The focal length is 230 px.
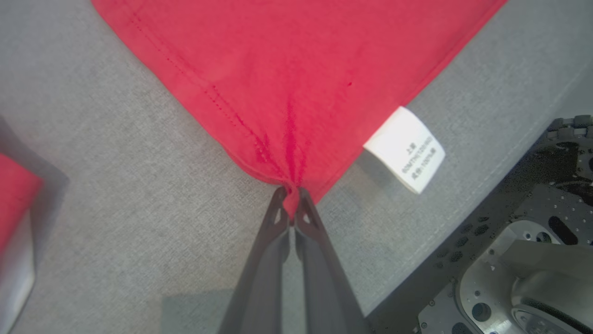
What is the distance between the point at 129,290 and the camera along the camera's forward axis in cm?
11.8

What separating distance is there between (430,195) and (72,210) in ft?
0.67

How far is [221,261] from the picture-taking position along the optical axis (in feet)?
0.40

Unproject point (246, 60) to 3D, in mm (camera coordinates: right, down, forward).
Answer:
(-28, -66, 129)

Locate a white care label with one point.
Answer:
(406,149)

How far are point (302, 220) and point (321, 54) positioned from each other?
0.331 feet

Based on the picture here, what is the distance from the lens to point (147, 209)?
0.12 meters

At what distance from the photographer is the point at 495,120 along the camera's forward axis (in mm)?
141

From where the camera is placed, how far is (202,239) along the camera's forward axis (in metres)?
0.12

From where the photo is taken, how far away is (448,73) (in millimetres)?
139

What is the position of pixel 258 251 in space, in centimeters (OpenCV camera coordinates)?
(-1.2, 2.3, 7.1)

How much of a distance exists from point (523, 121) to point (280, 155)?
6.31 inches

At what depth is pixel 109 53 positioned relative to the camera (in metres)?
0.13

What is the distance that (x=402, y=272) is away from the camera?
0.13 m

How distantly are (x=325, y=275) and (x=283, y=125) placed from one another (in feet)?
0.28
